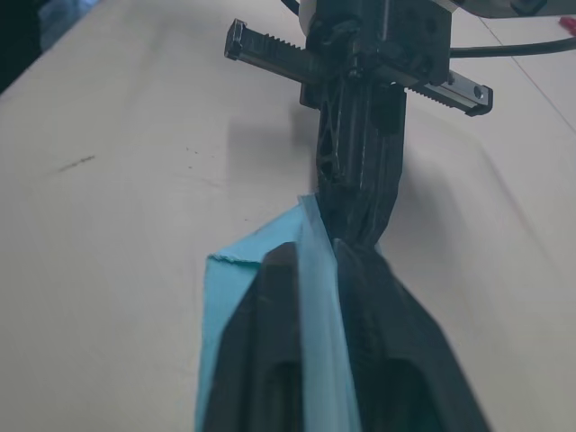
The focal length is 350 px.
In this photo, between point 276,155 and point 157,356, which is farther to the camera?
point 276,155

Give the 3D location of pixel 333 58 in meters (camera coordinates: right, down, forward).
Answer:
(0.017, -0.058, 0.132)

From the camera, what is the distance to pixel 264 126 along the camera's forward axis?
185 millimetres

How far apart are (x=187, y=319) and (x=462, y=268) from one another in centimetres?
13.1

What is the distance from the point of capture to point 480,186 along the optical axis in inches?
8.62

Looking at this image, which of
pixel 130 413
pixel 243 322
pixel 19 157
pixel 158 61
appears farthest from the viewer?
pixel 158 61

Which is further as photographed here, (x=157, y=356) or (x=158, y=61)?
(x=158, y=61)

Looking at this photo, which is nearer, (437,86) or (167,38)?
(437,86)

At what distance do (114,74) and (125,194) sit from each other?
0.264ft

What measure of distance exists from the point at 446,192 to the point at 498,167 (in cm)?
6.5

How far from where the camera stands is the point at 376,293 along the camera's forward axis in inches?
2.79

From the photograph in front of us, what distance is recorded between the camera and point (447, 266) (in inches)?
6.62

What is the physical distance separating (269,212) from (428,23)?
92 millimetres

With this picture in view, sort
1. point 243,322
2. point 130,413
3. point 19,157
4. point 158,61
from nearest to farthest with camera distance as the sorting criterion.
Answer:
point 243,322, point 130,413, point 19,157, point 158,61

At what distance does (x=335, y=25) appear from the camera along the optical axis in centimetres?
12.6

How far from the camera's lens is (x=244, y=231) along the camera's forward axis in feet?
0.463

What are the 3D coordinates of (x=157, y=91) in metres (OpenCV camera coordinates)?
(-0.067, -0.062, 0.180)

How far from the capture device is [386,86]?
0.132 m

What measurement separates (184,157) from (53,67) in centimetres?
8.1

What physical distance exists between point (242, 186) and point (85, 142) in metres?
0.068

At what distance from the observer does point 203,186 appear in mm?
151

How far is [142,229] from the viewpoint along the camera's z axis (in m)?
0.129

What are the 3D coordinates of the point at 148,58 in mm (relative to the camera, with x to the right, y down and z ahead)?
(-78, -86, 194)
